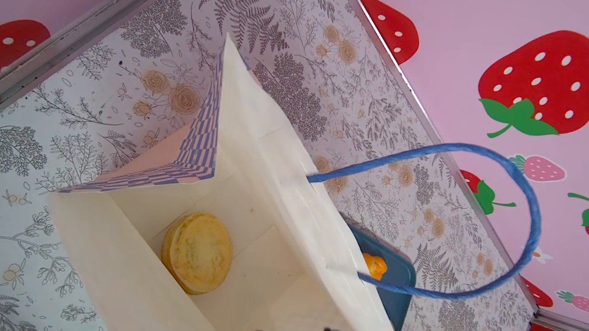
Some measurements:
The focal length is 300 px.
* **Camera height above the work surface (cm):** 44.2
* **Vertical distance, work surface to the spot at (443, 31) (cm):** 9.8
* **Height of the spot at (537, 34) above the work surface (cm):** 21.5
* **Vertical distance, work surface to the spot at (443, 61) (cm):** 7.2
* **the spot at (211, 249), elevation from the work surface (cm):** 5.5
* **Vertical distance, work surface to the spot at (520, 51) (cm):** 18.8
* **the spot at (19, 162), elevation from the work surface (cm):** 0.0
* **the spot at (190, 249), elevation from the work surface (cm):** 6.2
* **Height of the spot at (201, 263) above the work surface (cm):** 6.4
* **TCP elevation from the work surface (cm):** 35.6
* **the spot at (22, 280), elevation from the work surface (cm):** 0.0
